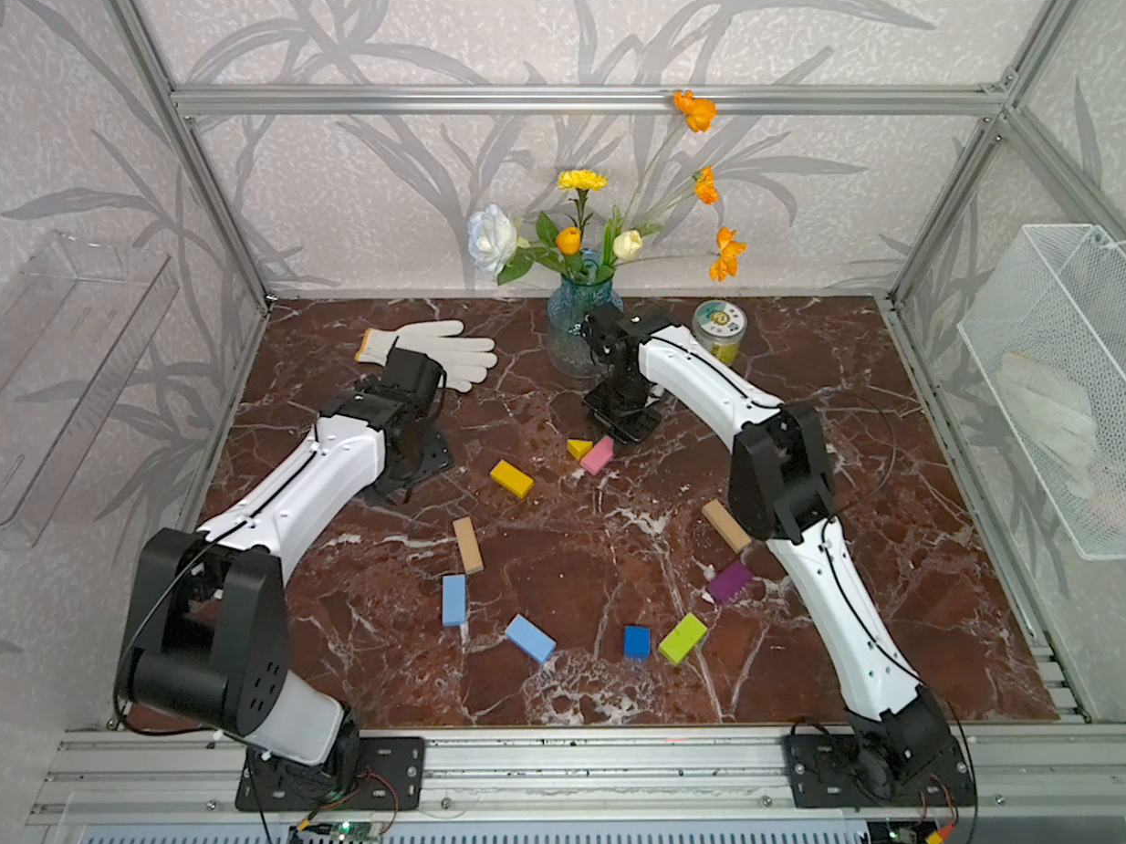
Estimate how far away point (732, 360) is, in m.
1.120
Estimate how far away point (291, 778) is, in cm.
69.1
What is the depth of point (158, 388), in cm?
97.4
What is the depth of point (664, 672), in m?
0.824
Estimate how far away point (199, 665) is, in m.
0.448
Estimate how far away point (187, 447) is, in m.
1.044
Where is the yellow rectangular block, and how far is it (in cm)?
(514, 481), 98.7 cm
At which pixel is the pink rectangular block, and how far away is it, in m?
(600, 455), 1.009 m
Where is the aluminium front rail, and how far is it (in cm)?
(474, 773), 76.3 cm
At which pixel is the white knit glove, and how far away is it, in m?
(465, 361), 1.151 m
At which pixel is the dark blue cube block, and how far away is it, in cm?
(638, 640), 84.9 cm
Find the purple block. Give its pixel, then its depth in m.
(727, 584), 0.890 m
